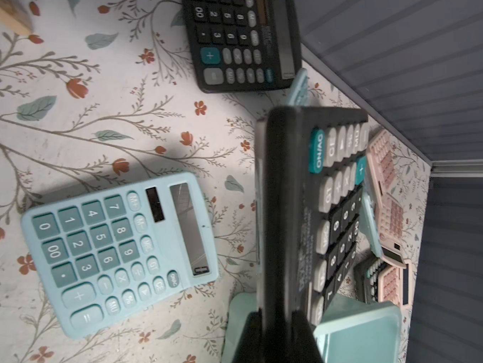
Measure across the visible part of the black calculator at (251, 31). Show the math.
Physical size ≈ 14.5 cm
Opposite edges: (187, 34), (298, 29)
Apparent size = sqrt((298 - 187)^2 + (34 - 29)^2) = 111 px
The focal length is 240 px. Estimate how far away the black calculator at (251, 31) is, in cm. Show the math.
Distance from the camera = focal length * physical size / apparent size = 240 * 14.5 / 111 = 31.4 cm
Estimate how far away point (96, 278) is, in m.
0.222
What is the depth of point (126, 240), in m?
0.231
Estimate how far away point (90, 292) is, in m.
0.219
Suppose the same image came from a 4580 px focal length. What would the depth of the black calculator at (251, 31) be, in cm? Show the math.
Distance from the camera = focal length * physical size / apparent size = 4580 * 14.5 / 111 = 598.3 cm
